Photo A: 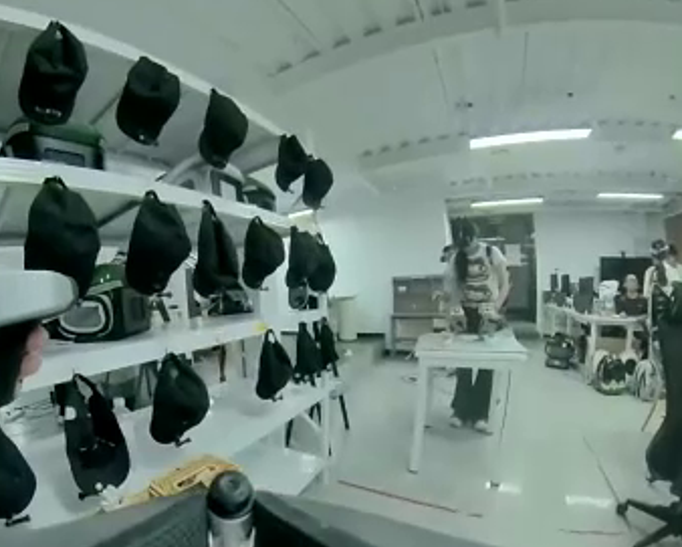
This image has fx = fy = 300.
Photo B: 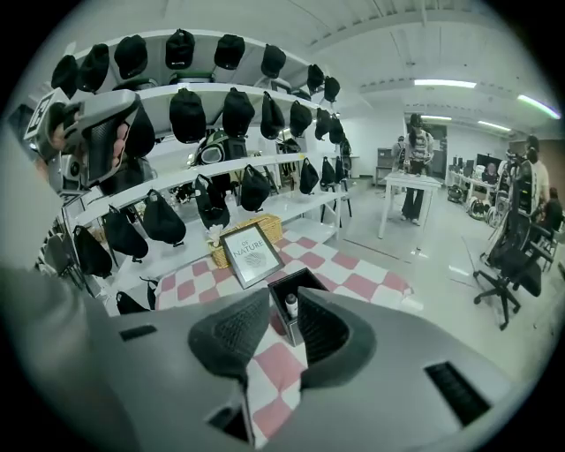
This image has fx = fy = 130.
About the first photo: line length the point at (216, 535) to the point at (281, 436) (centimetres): 210
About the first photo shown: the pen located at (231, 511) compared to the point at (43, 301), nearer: pen located at (231, 511)
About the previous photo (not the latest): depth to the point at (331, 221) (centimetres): 527
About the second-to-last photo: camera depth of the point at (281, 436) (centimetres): 188
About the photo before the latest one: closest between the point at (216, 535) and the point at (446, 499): point at (216, 535)
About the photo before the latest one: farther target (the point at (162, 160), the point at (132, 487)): point at (162, 160)
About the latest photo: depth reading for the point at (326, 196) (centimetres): 123
